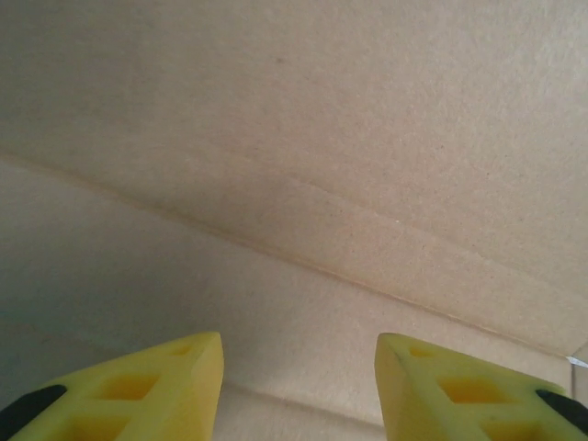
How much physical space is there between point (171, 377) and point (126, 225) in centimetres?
9.2

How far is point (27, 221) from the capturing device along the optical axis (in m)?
0.130

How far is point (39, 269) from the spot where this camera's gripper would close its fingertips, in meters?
0.100

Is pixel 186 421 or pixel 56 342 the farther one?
pixel 56 342

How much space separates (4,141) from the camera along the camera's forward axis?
5.18 inches

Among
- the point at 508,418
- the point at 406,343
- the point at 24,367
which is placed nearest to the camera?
the point at 508,418

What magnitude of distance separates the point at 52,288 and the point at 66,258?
12 millimetres

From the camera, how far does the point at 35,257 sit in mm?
128

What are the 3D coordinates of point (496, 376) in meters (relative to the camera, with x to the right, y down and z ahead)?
(0.039, 0.030, 0.067)

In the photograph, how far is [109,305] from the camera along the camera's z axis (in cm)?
13.3

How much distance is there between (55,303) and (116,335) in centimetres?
2.4

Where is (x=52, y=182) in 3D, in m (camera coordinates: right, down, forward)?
(-0.094, -0.015, 0.138)

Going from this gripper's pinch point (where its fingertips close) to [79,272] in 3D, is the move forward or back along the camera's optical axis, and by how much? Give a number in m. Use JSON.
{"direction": "forward", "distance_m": 0.039}

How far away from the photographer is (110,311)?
13.2 cm

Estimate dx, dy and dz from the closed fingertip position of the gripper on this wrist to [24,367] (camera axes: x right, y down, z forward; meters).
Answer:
(-0.090, 0.014, 0.023)

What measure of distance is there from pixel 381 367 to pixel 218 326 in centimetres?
7.7

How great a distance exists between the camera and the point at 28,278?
125 mm

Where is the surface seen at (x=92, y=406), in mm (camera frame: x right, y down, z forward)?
(-33, 31, 58)

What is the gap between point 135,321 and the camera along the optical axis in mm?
135

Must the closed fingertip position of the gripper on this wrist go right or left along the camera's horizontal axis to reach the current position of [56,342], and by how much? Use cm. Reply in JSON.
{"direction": "left", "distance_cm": 8.3}

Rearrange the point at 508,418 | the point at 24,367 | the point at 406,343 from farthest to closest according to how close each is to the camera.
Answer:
the point at 24,367
the point at 406,343
the point at 508,418

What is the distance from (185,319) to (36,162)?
0.274ft

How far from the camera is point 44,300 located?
0.125 m

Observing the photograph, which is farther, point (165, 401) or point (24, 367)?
point (24, 367)

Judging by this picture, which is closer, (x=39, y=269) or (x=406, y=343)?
(x=406, y=343)

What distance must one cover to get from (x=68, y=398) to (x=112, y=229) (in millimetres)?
92

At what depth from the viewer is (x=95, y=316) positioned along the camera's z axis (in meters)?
0.130
